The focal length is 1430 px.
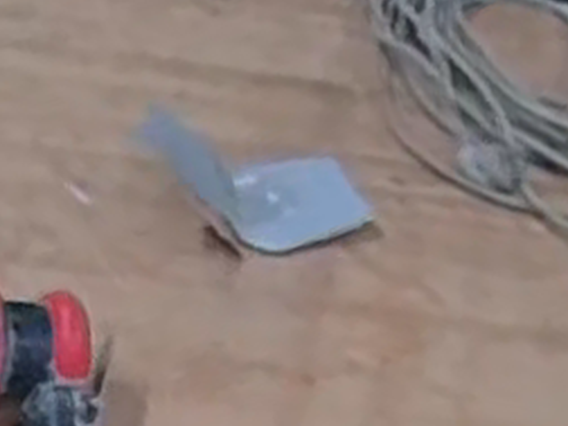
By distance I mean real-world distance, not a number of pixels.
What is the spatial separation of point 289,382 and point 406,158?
0.235 m

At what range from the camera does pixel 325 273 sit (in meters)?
0.957

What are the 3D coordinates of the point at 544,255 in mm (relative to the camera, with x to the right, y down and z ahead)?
(179, 29, 979)

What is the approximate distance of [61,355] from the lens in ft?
2.656

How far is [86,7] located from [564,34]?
39.7cm

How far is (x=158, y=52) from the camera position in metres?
1.213

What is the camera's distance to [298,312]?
92.3 cm

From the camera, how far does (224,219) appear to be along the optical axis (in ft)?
3.130

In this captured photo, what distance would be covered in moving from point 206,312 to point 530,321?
0.691 ft

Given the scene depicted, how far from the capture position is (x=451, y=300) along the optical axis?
0.940 metres

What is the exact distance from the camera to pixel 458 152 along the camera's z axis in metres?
1.031

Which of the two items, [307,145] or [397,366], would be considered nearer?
[397,366]

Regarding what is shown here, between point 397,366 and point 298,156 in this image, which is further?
point 298,156

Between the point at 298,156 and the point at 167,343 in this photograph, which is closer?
the point at 167,343

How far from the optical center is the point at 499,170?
1032 millimetres

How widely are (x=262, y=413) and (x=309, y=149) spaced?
0.265m

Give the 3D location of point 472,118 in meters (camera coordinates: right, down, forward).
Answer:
(0.139, -0.070, 1.062)

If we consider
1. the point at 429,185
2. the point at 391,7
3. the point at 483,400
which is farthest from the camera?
the point at 391,7

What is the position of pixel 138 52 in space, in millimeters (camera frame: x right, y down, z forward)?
(-117, -129, 1184)

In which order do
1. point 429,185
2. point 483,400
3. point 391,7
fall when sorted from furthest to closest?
point 391,7, point 429,185, point 483,400

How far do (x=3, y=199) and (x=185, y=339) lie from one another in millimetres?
180

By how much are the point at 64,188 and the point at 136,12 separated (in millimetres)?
273

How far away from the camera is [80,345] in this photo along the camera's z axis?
2.675 feet
